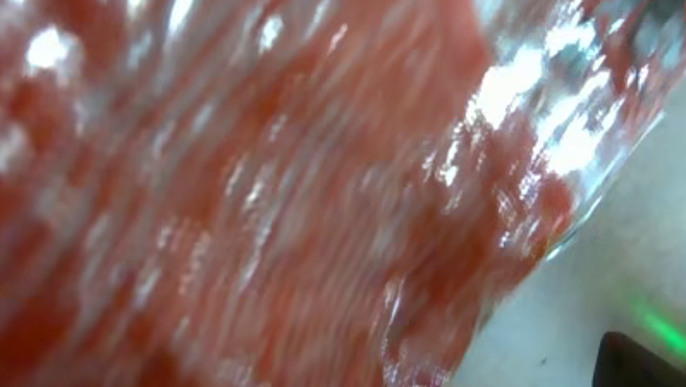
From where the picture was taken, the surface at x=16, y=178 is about 7.4cm away.
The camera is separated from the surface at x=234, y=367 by 11.3cm.
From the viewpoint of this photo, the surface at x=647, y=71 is 13.9cm away.
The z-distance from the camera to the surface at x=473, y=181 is 12.5cm.
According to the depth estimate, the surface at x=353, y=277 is 12.0cm from the camera.
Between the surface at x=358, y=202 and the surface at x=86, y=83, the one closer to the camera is the surface at x=86, y=83.
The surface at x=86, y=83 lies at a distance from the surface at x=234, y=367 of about 6.4cm.
